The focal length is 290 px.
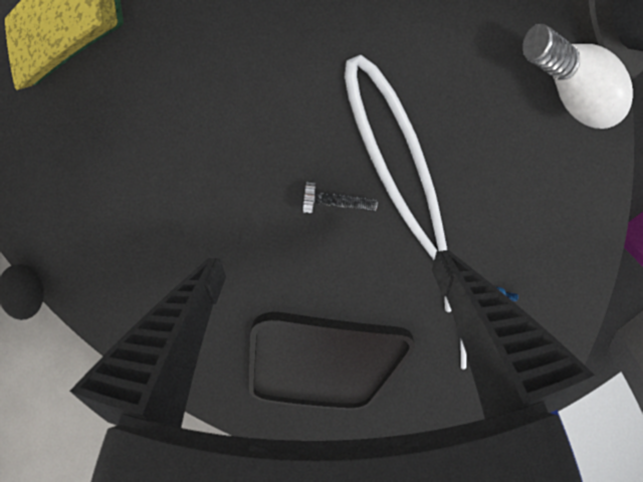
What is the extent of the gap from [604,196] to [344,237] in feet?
0.833

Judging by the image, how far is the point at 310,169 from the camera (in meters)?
0.175

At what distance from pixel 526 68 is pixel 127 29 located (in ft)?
0.841

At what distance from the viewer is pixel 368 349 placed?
275 millimetres

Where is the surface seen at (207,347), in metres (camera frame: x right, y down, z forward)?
(-0.125, 0.117, 0.285)

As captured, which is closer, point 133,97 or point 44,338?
point 133,97

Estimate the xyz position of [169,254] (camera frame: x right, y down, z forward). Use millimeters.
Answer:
(-125, 11, 214)

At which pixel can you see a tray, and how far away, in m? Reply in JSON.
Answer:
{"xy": [324, 360], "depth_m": 0.287}

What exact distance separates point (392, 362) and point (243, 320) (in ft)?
0.539

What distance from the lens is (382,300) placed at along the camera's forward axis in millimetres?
239

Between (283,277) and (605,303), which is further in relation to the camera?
(605,303)

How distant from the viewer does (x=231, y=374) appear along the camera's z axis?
315mm

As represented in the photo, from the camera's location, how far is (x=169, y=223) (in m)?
0.197

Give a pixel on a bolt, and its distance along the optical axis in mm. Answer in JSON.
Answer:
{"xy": [336, 200], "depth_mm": 174}

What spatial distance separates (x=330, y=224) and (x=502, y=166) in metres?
0.131

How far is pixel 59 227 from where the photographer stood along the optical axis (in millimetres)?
198

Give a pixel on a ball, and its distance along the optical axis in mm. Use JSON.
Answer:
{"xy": [21, 291], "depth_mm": 193}

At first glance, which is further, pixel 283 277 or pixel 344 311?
pixel 344 311

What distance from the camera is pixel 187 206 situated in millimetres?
189

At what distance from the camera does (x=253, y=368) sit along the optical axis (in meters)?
0.285

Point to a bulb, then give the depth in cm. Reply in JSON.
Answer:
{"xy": [582, 76], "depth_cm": 9.3}
